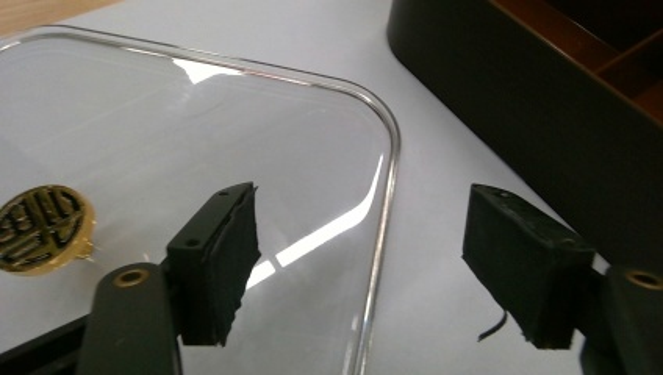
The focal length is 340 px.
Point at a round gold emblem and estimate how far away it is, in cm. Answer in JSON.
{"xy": [38, 230], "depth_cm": 11.7}
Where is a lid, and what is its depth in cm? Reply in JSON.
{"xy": [194, 157], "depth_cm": 17.5}
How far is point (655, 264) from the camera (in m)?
0.135
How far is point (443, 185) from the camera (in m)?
0.172
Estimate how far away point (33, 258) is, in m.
0.114
